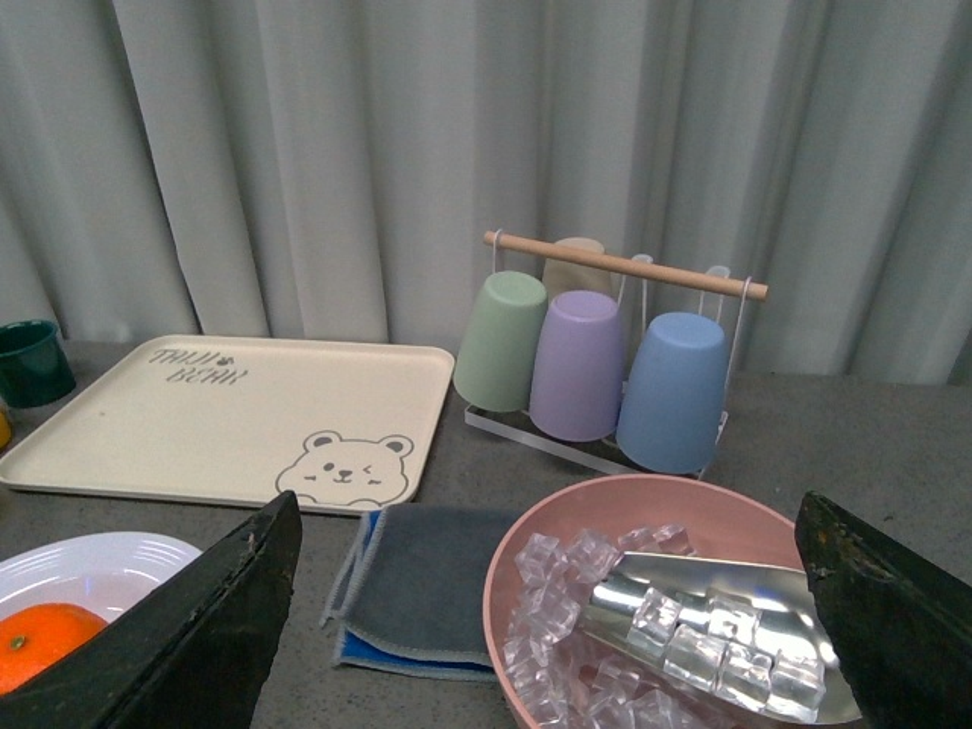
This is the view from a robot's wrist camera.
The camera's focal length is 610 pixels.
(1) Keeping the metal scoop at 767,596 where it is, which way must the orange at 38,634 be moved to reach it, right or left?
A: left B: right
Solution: B
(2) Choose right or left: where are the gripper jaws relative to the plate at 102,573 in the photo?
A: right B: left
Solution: A
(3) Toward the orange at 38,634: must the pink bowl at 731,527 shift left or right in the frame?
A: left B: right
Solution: A
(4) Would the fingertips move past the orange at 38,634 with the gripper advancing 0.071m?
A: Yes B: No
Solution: B
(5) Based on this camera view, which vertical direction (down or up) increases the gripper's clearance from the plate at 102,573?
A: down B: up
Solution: B
